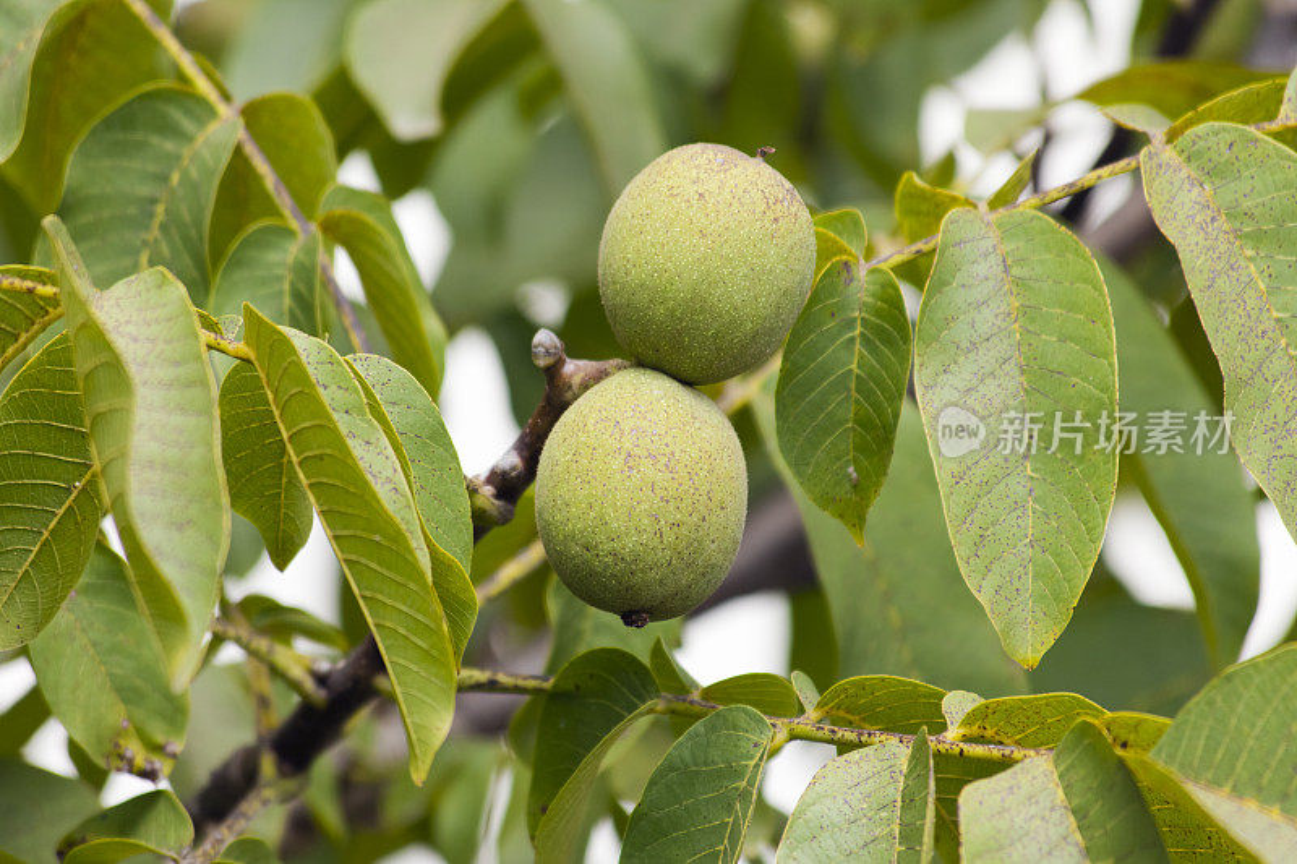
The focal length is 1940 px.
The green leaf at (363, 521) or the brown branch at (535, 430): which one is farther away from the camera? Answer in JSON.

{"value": "brown branch"}

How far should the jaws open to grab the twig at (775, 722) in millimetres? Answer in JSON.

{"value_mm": 4}

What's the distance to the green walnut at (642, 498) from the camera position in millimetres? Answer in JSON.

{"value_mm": 376}

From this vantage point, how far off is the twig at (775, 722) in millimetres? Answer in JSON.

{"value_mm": 390}

